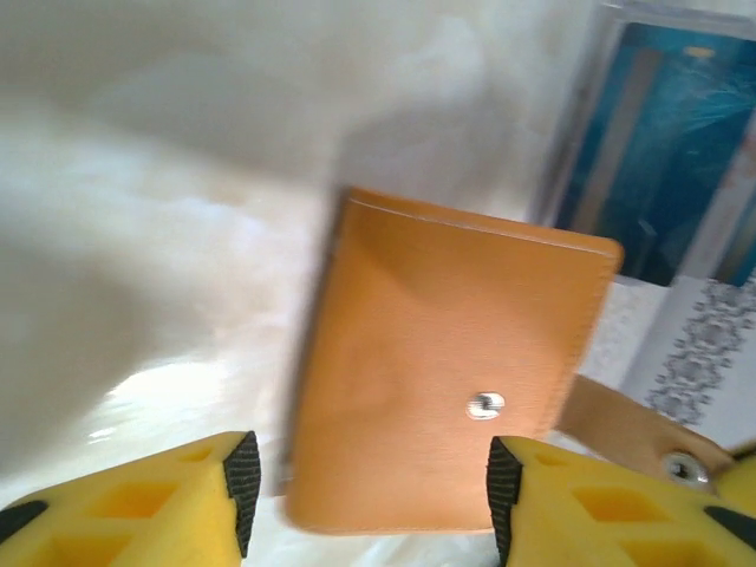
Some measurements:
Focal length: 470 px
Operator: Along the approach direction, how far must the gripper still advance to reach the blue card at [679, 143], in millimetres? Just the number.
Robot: 114
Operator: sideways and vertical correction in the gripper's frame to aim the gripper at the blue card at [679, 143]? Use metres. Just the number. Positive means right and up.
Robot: [0.117, 0.044]
